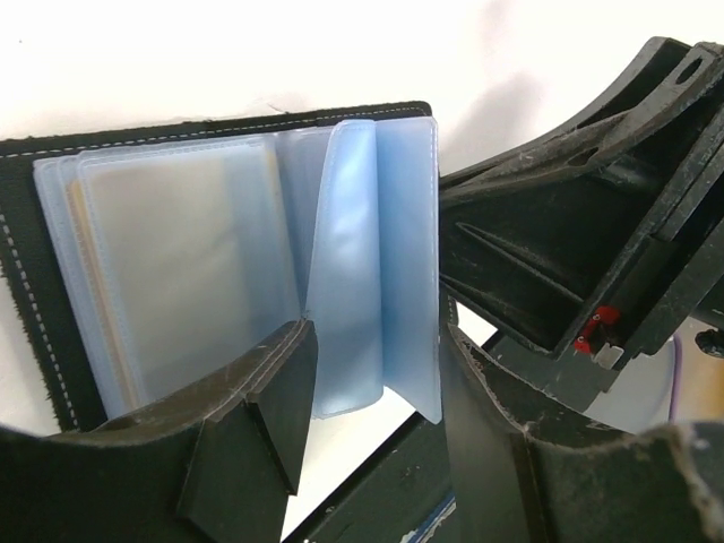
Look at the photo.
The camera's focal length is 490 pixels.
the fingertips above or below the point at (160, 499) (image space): Above.
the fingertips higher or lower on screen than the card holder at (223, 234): Lower.
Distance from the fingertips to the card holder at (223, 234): 2.2 inches.
